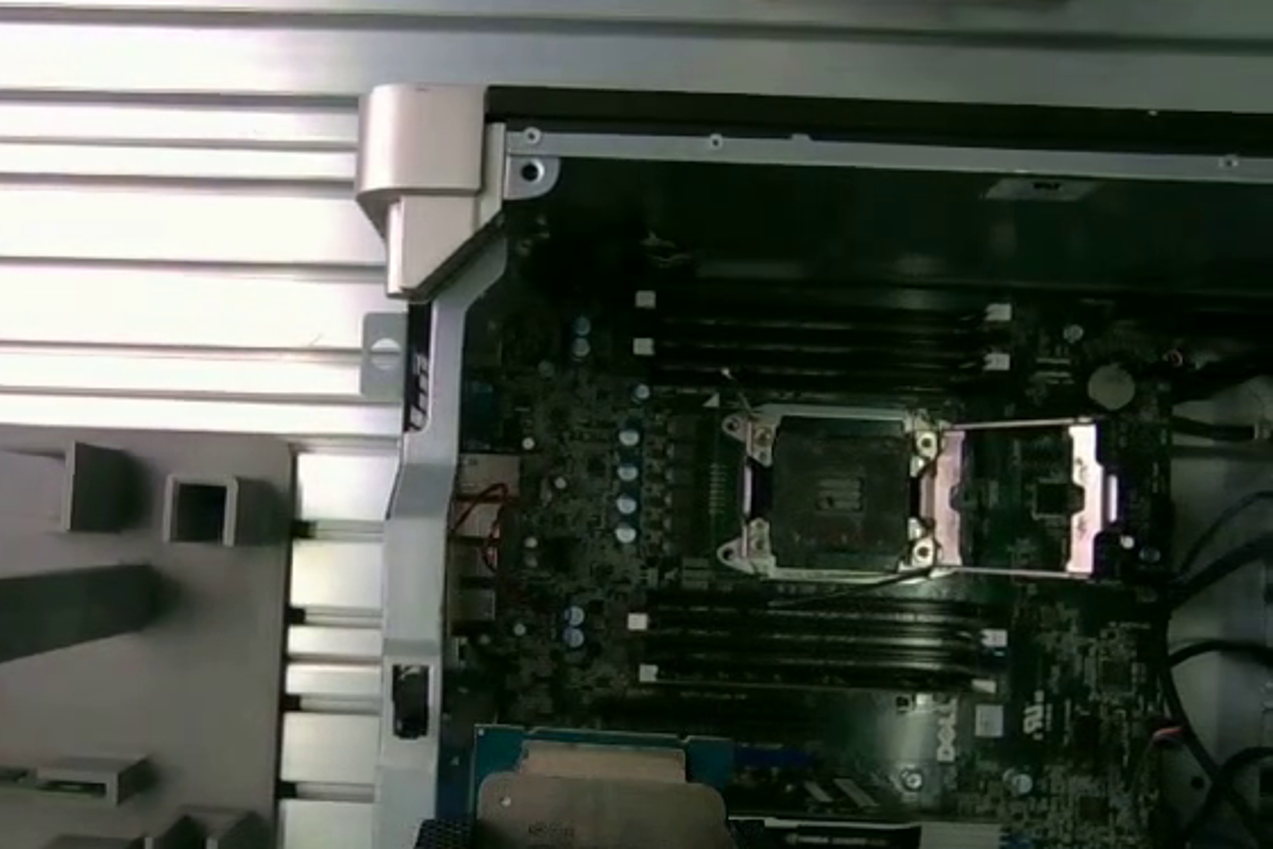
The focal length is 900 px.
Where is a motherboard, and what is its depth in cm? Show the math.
Location: (842, 527)
Edges: (793, 846), (827, 286)
Apparent size = sqrt((827 - 793)**2 + (846 - 286)**2) = 561 px
Real size ~ 22.8 cm
Depth = focal length * real size / apparent size = 900 * 22.8 / 561 = 36.6 cm
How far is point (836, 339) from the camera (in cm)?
38.7
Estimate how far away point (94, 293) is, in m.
0.420
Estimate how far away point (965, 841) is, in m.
0.376
